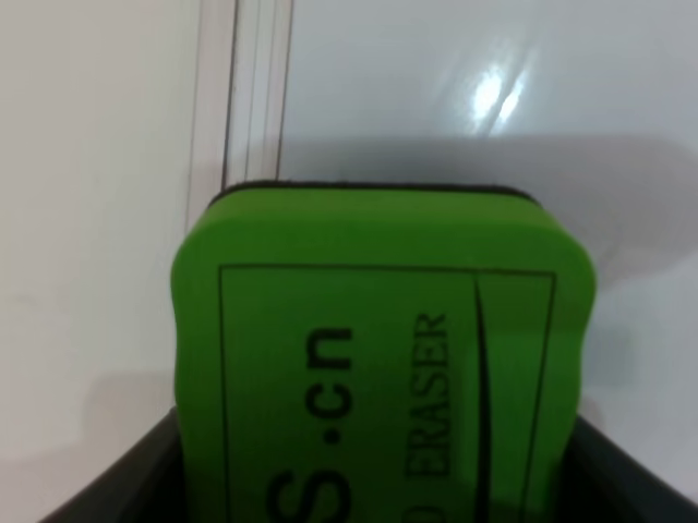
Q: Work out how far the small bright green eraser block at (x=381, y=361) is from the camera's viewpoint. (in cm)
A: 9.0 centimetres
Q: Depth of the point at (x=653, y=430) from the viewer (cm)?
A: 15.0 centimetres
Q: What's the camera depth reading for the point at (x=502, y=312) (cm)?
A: 8.9 centimetres
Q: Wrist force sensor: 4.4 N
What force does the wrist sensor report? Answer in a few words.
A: 4.4 N
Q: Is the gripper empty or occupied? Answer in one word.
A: Occupied
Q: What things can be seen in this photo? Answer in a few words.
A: Green eraser, dark gripper fingers, pale shiny surface
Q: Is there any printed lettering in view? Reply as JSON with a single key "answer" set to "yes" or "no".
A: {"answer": "yes"}
